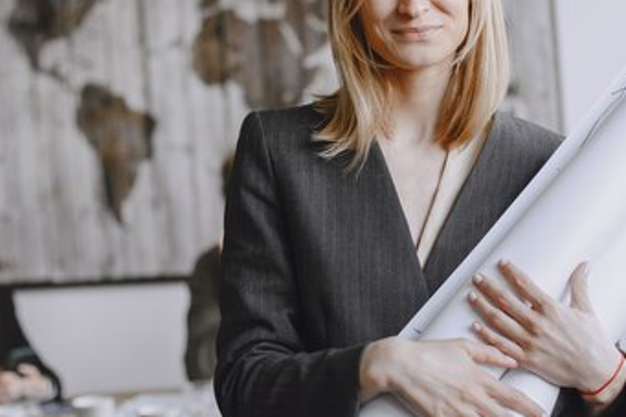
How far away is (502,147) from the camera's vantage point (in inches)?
47.3

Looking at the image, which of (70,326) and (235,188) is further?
(70,326)

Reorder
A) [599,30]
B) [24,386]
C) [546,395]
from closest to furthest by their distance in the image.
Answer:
[546,395] < [24,386] < [599,30]

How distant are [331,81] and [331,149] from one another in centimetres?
250

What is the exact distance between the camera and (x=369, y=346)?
1.05 m

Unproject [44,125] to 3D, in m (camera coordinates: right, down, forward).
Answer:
(-0.89, -0.28, 3.86)

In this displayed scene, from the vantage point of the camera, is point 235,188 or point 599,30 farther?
point 599,30

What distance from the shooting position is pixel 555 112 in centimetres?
355

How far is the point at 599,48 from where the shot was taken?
3.52 metres

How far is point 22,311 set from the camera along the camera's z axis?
3913 millimetres

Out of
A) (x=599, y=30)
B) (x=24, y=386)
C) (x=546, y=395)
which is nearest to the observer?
(x=546, y=395)

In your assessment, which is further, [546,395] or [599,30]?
[599,30]

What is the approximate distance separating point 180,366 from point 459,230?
2782 millimetres

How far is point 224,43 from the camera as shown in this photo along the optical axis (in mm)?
3723

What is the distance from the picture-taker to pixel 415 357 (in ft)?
3.41

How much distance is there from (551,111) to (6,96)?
70.6 inches

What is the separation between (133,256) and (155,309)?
191mm

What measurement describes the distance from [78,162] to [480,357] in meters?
2.96

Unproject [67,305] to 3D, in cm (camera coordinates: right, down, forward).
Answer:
(-82, 33, 389)

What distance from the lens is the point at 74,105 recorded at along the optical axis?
3.84m

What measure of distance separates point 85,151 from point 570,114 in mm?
1582

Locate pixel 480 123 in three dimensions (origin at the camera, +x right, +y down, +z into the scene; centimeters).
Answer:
(17, -9, 120)

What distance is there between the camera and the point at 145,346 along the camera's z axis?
12.6 ft
